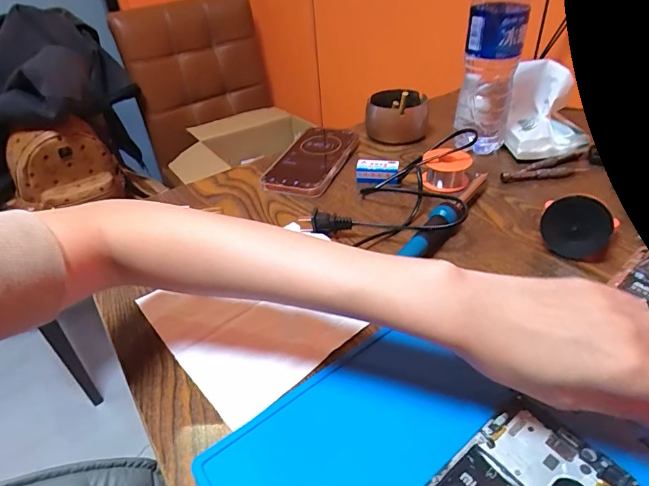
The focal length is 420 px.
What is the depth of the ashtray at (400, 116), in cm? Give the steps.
Edges: (364, 118), (427, 118)
Physical size across the line of sight ≈ 9.0 cm
Size in pixels = 427 - 364 = 63 px
Depth = focal length * physical size / size in pixels = 420 * 9.0 / 63 = 60.0 cm
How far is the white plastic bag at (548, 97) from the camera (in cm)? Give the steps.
Edges: (546, 58), (546, 158)
Physical size across the line of sight ≈ 12.5 cm
Size in pixels = 158 - 58 = 100 px
Depth = focal length * physical size / size in pixels = 420 * 12.5 / 100 = 52.5 cm
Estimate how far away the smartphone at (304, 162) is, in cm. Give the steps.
Edges: (347, 130), (286, 193)
Physical size across the line of sight ≈ 11.4 cm
Size in pixels = sqrt((347 - 286)^2 + (193 - 130)^2) = 88 px
Depth = focal length * physical size / size in pixels = 420 * 11.4 / 88 = 54.4 cm
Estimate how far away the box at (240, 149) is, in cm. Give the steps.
Edges: (170, 169), (312, 123)
Physical size across the line of sight ≈ 40.2 cm
Size in pixels = sqrt((312 - 170)^2 + (169 - 123)^2) = 149 px
Depth = focal length * physical size / size in pixels = 420 * 40.2 / 149 = 113.3 cm
